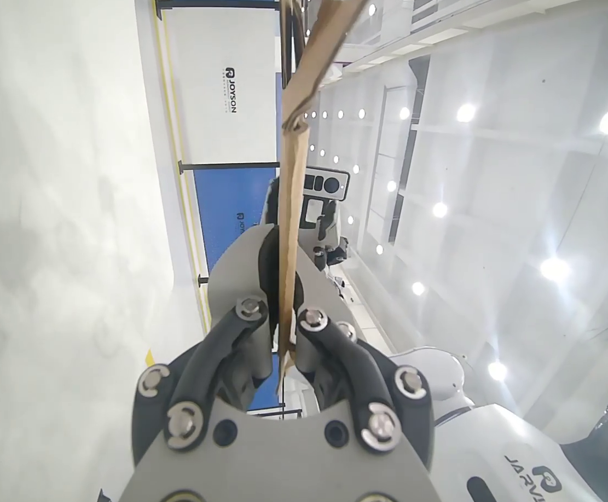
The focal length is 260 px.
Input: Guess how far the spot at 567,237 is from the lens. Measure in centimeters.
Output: 348.3
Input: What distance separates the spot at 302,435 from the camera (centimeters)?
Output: 5.7
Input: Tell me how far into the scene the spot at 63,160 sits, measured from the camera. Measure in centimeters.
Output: 21.9
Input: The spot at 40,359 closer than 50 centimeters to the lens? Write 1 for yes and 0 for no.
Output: 1
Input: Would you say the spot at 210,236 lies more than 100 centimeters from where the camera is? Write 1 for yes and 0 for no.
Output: 1
